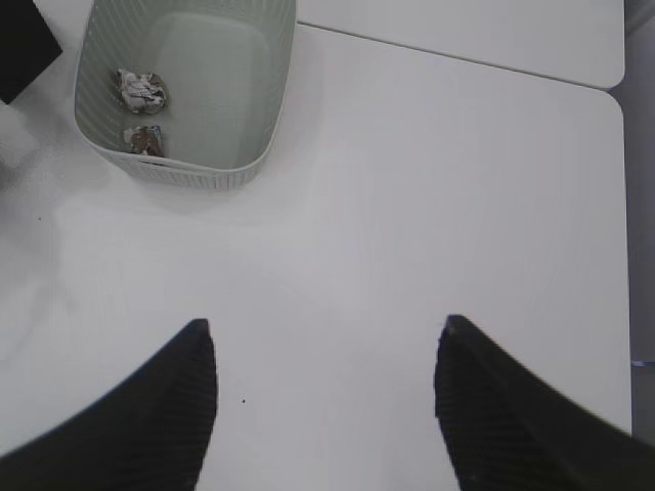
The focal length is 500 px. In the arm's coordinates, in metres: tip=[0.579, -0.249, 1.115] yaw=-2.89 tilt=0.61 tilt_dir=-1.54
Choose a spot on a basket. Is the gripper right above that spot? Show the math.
Basket: at (219, 53)
Spot straight below the gripper: (261, 315)
Offset right in the image ≈ -0.044 m
Offset up in the image ≈ 0.256 m
Image right, in the arm's axes = (cos(yaw), sin(yaw)) = (cos(-2.89), sin(-2.89)) = (-0.969, -0.249)
Image up, in the arm's axes = (-sin(yaw), cos(yaw)) = (0.249, -0.969)
Move = offset right * image right + offset up * image up = -0.044 * (-0.969, -0.249) + 0.256 * (0.249, -0.969) = (0.106, -0.237) m
Target = tip + move = (0.579, -0.249) + (0.106, -0.237) = (0.685, -0.486) m
Distance to move = sqrt(0.106^2 + (-0.237)^2) = 0.260 m
Lined up (within 0.02 m)? 0.260 >= 0.02, so no
